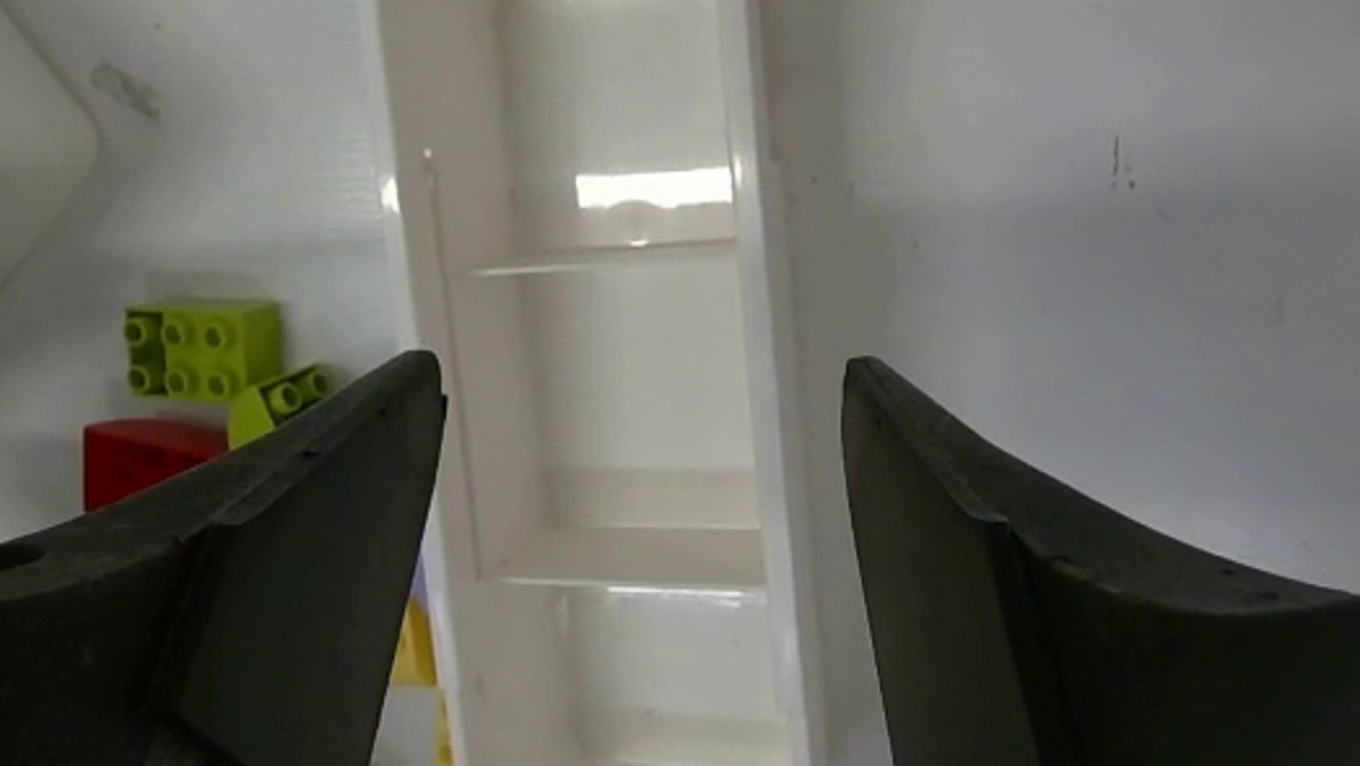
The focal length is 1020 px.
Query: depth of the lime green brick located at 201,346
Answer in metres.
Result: Roughly 0.332 m
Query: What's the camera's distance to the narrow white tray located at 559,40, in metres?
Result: Roughly 0.301 m
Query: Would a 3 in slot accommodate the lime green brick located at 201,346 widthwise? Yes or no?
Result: Yes
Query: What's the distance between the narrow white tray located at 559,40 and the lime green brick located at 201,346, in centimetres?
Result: Roughly 15.6 cm
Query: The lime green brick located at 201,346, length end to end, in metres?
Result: Roughly 0.052 m
